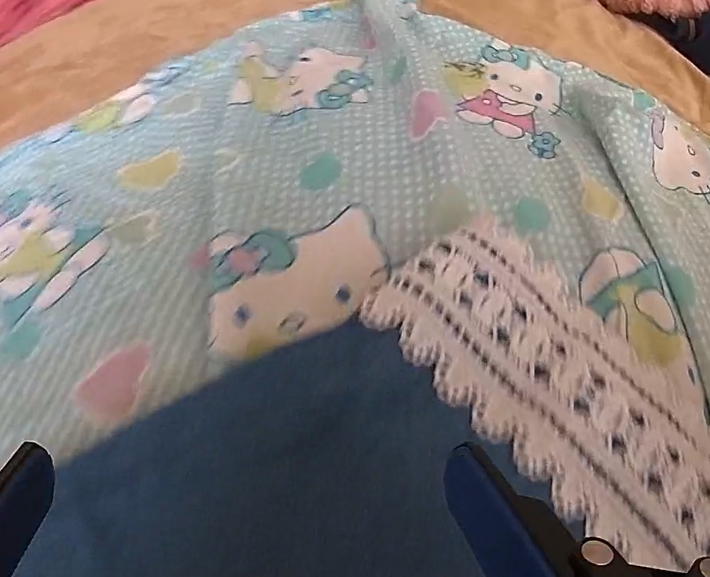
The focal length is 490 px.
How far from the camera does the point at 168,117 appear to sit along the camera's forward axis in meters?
0.28

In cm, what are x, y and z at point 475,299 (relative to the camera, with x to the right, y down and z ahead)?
(4.4, 0.4, 17.2)

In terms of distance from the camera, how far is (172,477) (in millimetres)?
140

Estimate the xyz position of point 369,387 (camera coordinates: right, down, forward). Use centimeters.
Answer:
(0.6, 3.3, 16.1)

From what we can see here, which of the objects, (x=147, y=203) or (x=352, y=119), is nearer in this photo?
(x=147, y=203)

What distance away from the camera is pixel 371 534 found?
0.13m

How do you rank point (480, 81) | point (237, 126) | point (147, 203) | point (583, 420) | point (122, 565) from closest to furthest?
point (122, 565), point (583, 420), point (147, 203), point (237, 126), point (480, 81)

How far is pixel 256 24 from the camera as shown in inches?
14.03

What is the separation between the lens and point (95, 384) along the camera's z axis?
0.566ft

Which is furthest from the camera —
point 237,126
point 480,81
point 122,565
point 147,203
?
point 480,81

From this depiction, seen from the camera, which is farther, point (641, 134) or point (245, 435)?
point (641, 134)

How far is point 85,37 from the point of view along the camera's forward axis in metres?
0.41

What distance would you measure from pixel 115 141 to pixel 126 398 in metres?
0.18

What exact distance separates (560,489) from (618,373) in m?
0.05

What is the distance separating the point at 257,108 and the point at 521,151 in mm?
157

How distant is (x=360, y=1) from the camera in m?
0.36

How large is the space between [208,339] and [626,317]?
17.7 cm

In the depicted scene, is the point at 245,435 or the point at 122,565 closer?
the point at 122,565

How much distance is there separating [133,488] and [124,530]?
0.049 feet

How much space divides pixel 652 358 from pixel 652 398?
1.32 inches

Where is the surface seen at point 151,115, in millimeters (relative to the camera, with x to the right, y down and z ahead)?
(-127, -115, 280)

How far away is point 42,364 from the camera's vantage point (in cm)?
17.6

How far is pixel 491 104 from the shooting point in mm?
295
